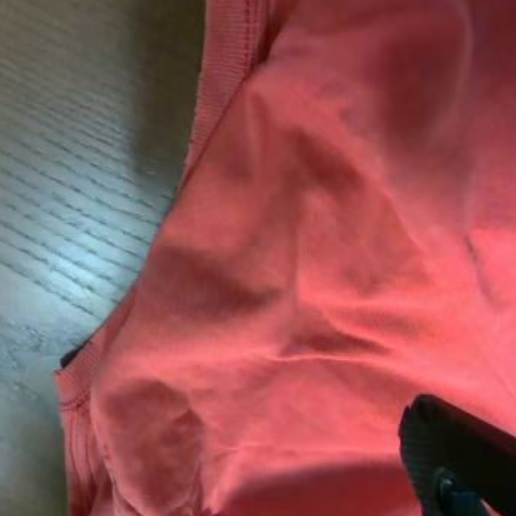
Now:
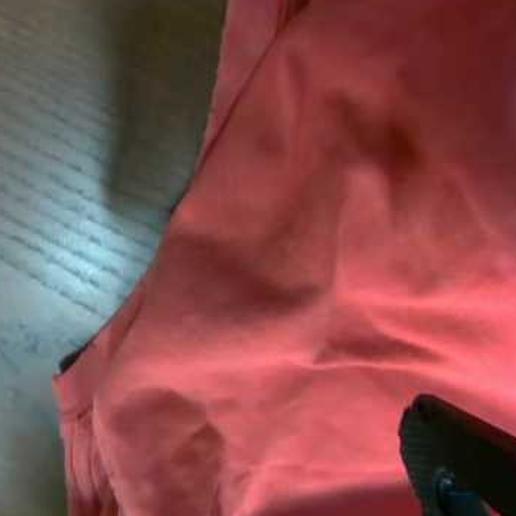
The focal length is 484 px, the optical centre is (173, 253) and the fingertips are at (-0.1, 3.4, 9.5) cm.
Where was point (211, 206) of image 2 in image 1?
[190, 223]
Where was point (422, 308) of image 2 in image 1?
[368, 307]
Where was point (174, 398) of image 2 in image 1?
[160, 386]
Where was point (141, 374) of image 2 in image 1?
[131, 365]
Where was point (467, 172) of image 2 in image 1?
[397, 194]
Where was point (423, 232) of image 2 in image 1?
[366, 243]
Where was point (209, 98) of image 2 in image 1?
[190, 131]
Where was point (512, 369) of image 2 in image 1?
[446, 360]
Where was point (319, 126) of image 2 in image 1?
[280, 156]
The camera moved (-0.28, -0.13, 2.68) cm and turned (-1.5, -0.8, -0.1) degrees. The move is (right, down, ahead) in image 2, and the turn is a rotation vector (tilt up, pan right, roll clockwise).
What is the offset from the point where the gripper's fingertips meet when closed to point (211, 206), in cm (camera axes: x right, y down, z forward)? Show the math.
Same point in image 1: (190, 223)
Lens distortion: small
Without the rotation = (190, 223) rotated by (1.5, 0.8, 0.1) degrees = (197, 210)
Shift in x = 197 - 211 = -14 px
Pixels from centre = 197 - 173 = 24 px
Depth = (focal length * move right - pixels from centre * move ahead) / shift = (484 * (-0.28) - 24 * 2.68) / (-14) = (-135.52 - 64.32) / (-14) = -199.84 / (-14) = 14.3 cm
Right of the camera = (x - centre x) * depth / focal length = (211 - 173) * 14.3 / 484 = 1.1 cm
Down from the camera = (y - centre y) * depth / focal length = (206 - 253) * 14.3 / 484 = -1.4 cm
Offset = (right, down, depth) - fingertips = (1.1, -1.4, 14.3) - (-0.1, 3.4, 9.5) = (1.2, -4.8, 4.8) cm
Would the fingertips close on that exact spot? no
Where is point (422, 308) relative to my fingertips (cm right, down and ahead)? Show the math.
Same point in image 1: (368, 307)
Lens distortion: small
Without the rotation = (368, 307) rotated by (1.5, 0.8, 0.1) degrees = (375, 295)
Shift in x = 375 - 422 = -47 px
Pixels from centre = 375 - 173 = 202 px
Depth = (focal length * move right - pixels from centre * move ahead) / shift = (484 * (-0.28) - 202 * 2.68) / (-47) = (-135.52 - 541.36) / (-47) = -676.88 / (-47) = 14.4 cm
Right of the camera = (x - centre x) * depth / focal length = (422 - 173) * 14.4 / 484 = 7.4 cm
Down from the camera = (y - centre y) * depth / focal length = (308 - 253) * 14.4 / 484 = 1.6 cm
Offset = (right, down, depth) - fingertips = (7.4, 1.6, 14.4) - (-0.1, 3.4, 9.5) = (7.5, -1.8, 4.9) cm
Would the fingertips close on that exact spot? no
